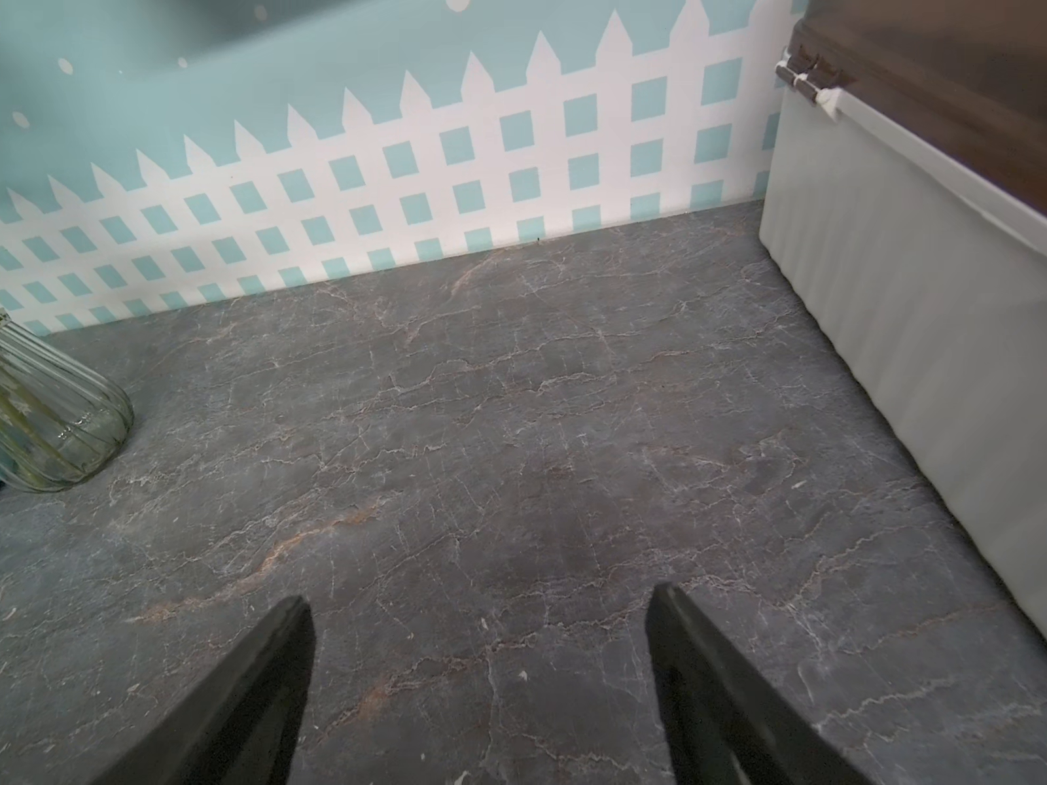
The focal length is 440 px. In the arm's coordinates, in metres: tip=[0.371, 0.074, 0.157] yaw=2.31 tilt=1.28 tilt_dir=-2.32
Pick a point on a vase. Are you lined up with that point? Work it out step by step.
Vase: at (18, 401)
Spot straight below the gripper: (555, 755)
Offset right in the image ≈ -0.382 m
Offset up in the image ≈ 0.197 m
Image right, in the arm's axes = (cos(yaw), sin(yaw)) = (cos(2.31), sin(2.31)) = (-0.674, 0.739)
Image up, in the arm's axes = (-sin(yaw), cos(yaw)) = (-0.739, -0.674)
Move = offset right × image right + offset up × image up = -0.382 × (-0.674, 0.739) + 0.197 × (-0.739, -0.674) = (0.112, -0.415) m
Goal = tip + move = (0.371, 0.074) + (0.112, -0.415) = (0.483, -0.341) m
Distance to move = √(0.112² + (-0.415)²) = 0.430 m
Lined up (within 0.02 m)? 0.430 ≥ 0.02, so no
